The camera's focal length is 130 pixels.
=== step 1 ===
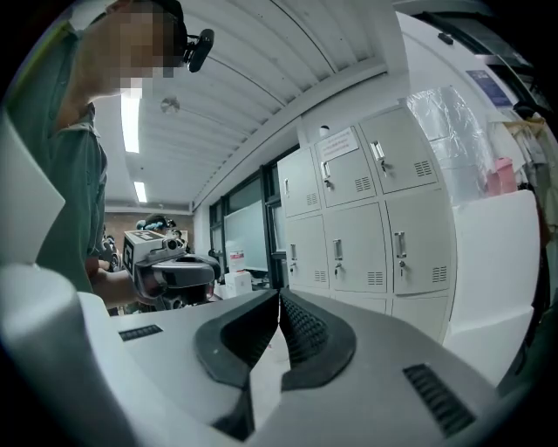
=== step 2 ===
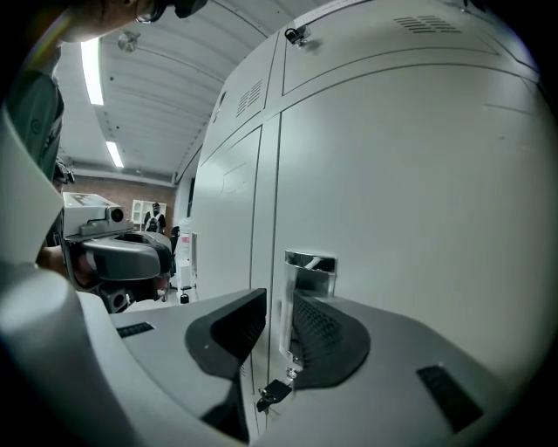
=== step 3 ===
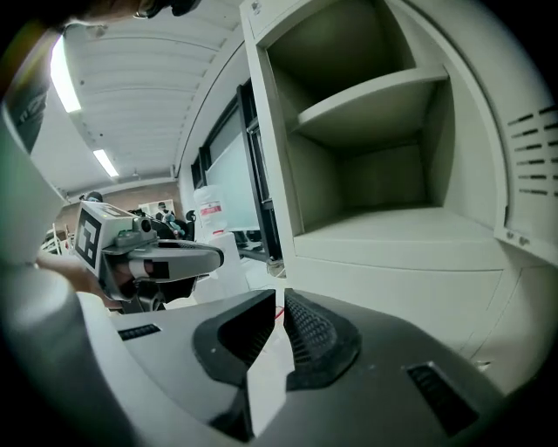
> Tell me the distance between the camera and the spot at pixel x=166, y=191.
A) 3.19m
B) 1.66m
A) 3.19m
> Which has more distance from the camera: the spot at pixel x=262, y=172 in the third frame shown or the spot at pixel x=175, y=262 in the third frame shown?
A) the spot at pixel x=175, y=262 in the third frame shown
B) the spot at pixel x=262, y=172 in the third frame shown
B) the spot at pixel x=262, y=172 in the third frame shown
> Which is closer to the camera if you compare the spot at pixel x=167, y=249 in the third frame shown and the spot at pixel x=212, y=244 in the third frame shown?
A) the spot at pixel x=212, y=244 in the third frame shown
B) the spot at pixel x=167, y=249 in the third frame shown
B) the spot at pixel x=167, y=249 in the third frame shown
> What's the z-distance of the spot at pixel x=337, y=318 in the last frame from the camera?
0.06m
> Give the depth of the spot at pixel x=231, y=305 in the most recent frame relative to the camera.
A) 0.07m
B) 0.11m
A) 0.07m
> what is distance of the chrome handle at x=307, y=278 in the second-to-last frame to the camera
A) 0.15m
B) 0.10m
B) 0.10m
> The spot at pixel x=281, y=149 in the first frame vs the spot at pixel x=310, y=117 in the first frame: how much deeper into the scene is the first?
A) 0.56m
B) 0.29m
A) 0.56m
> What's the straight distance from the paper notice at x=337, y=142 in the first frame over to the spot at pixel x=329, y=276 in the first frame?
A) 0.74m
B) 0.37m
A) 0.74m
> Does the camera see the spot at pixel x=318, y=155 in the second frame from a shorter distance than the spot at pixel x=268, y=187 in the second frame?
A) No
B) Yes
B) Yes
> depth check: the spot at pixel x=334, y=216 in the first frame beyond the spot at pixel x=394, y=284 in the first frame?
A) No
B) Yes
B) Yes
